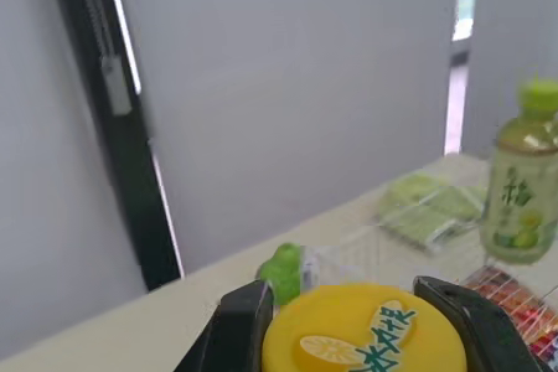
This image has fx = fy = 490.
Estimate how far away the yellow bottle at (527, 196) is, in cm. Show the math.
Real size ≈ 15.4 cm
Edge pixels: (516, 262), (548, 80)
Size in the image = √((548 - 516)² + (262 - 80)²) = 185 px
Depth = focal length × real size / size in the image = 490 × 15.4 / 185 = 40.8 cm
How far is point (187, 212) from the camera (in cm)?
85.6
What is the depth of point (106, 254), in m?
0.811
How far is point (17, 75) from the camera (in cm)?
64.0
